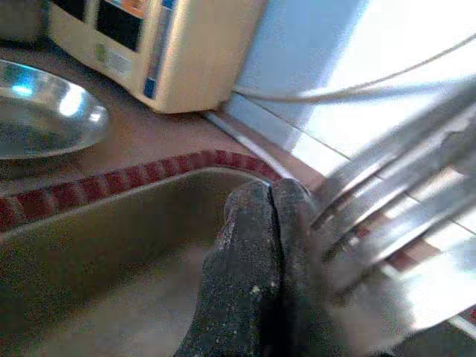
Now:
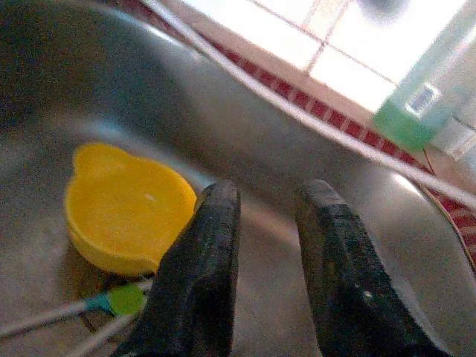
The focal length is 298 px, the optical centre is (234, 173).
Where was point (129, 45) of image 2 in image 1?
hidden
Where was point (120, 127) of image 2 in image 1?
hidden
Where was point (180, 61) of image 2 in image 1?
hidden
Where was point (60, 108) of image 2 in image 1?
[199, 244]
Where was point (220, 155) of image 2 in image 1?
hidden
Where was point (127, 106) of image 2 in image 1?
hidden
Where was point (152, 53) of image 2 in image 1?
hidden
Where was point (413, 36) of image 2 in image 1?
out of view
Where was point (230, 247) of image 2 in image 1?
on the gripper
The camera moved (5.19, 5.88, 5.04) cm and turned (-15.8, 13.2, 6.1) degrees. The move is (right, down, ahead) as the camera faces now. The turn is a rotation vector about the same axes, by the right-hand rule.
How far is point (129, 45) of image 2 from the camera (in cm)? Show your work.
Same point in image 1: hidden, so can't triangulate
Depth by eye ~ 27.5 cm
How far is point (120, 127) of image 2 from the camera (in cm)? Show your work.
Same point in image 1: hidden, so can't triangulate
Depth by eye ~ 31.3 cm
